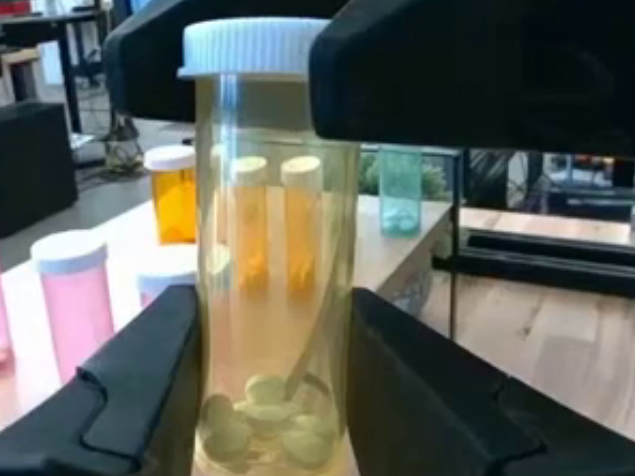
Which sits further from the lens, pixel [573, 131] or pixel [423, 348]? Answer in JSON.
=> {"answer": "pixel [573, 131]"}
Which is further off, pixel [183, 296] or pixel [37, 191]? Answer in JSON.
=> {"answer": "pixel [37, 191]"}
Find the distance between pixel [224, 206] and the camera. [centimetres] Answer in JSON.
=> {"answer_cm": 9.4}
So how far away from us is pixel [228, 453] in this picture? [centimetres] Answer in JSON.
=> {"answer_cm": 9.6}
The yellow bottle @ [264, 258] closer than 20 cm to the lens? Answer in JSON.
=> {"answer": true}
